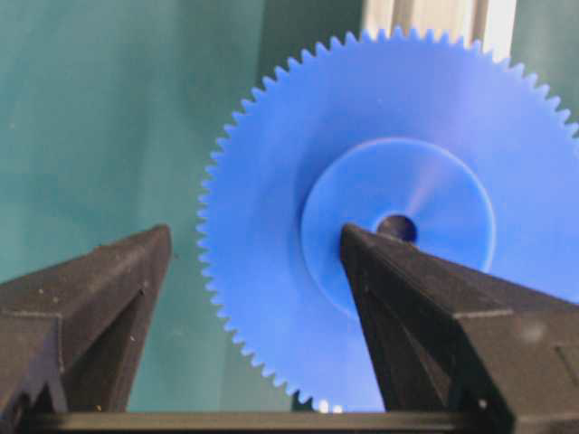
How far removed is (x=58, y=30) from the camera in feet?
0.85

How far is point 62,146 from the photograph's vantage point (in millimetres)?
263

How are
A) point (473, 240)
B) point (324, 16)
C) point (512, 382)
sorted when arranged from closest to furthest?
point (512, 382), point (473, 240), point (324, 16)

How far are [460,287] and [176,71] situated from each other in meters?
0.19

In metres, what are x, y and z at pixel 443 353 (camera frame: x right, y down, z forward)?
(0.029, 0.025, 0.100)

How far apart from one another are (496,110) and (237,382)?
161 millimetres

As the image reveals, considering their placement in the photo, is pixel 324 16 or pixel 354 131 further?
pixel 324 16

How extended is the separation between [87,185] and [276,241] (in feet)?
0.42

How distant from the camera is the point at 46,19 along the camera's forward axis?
0.850 feet

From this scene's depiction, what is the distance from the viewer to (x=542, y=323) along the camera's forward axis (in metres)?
0.09

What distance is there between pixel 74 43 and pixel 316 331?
0.18 m

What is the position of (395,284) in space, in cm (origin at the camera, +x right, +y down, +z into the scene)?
(2.5, 1.5, 12.4)

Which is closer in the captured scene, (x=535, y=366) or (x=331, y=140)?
(x=535, y=366)

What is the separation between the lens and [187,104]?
260 millimetres

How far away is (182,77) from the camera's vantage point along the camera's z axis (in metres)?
0.26

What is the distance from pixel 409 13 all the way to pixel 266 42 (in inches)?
2.63

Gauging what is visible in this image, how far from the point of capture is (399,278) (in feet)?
0.40

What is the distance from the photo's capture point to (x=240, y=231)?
16.9cm

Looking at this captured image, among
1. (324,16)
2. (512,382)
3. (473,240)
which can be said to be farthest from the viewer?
(324,16)

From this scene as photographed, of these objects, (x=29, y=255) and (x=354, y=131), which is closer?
(x=354, y=131)

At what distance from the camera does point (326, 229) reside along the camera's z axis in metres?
0.17

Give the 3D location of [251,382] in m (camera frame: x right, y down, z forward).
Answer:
(-0.012, 0.075, 0.256)

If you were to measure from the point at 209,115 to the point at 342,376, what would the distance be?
0.14 m
